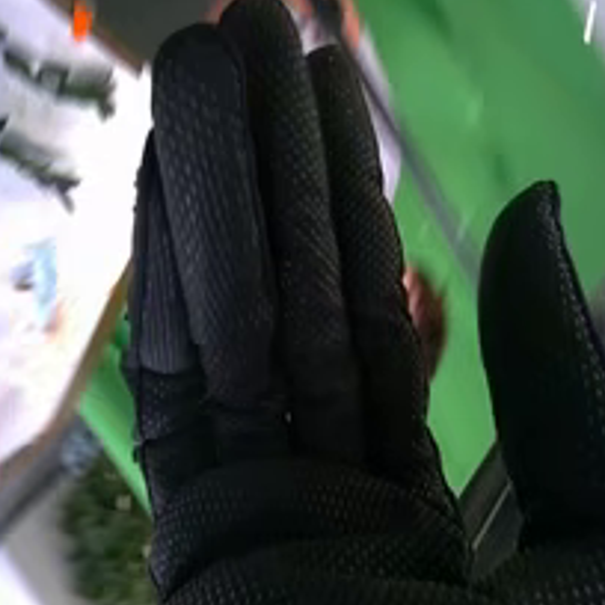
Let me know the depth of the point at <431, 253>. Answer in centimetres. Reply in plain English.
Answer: The camera sees the point at <431, 253> at a depth of 152.7 centimetres.
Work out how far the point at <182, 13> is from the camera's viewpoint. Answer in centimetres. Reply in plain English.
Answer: The estimated depth of the point at <182, 13> from the camera is 28.9 centimetres.
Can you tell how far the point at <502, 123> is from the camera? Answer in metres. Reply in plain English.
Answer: The camera sees the point at <502, 123> at a depth of 1.391 metres.
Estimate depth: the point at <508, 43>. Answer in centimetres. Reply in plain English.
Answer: The camera sees the point at <508, 43> at a depth of 130.8 centimetres.
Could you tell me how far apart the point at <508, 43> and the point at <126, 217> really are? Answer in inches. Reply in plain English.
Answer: Going straight from the point at <508, 43> to the point at <126, 217> covers 58.0 inches.
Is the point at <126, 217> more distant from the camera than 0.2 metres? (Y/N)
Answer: Y.
